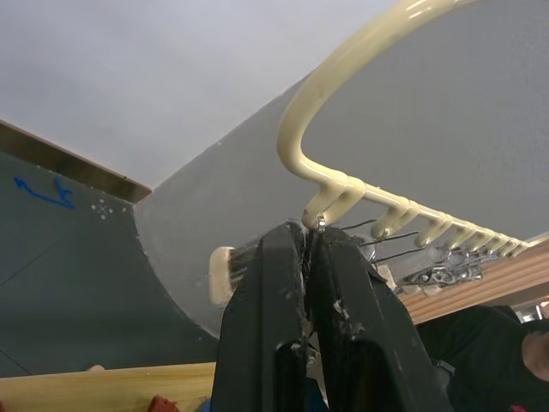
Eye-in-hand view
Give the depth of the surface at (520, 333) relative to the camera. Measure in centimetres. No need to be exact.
Roughly 91 cm
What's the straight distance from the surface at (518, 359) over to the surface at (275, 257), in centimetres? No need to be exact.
Roughly 113 cm
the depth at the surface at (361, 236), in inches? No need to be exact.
Roughly 5 in
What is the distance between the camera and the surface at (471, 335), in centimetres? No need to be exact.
Roughly 95 cm
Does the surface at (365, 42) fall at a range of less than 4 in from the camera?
Yes
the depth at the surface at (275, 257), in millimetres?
Roughly 77 mm
